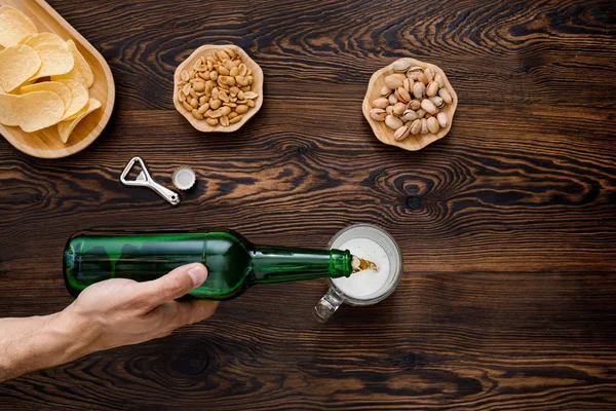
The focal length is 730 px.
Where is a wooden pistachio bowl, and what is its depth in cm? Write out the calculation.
Pixel: (388, 132)
Edge pixels: (368, 87), (448, 132)
Apparent size = sqrt((448 - 368)^2 + (132 - 87)^2) = 92 px
Real size ≈ 10.9 cm
Distance = focal length * real size / apparent size = 730 * 10.9 / 92 = 86.5 cm
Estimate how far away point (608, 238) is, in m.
0.891
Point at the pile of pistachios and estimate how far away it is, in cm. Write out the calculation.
Pixel: (412, 101)
Edge pixels: (373, 119), (444, 85)
Apparent size = sqrt((444 - 373)^2 + (119 - 85)^2) = 79 px
Real size ≈ 9.3 cm
Distance = focal length * real size / apparent size = 730 * 9.3 / 79 = 85.9 cm
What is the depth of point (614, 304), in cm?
88.3
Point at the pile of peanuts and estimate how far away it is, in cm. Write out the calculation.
Pixel: (218, 88)
Edge pixels: (179, 101), (252, 77)
Apparent size = sqrt((252 - 179)^2 + (101 - 77)^2) = 77 px
Real size ≈ 9.0 cm
Distance = focal length * real size / apparent size = 730 * 9.0 / 77 = 85.3 cm
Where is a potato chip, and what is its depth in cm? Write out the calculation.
Pixel: (50, 53)
Edge pixels: (33, 34), (67, 72)
Apparent size = sqrt((67 - 33)^2 + (72 - 34)^2) = 51 px
Real size ≈ 5.9 cm
Distance = focal length * real size / apparent size = 730 * 5.9 / 51 = 84.5 cm
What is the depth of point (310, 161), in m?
0.889
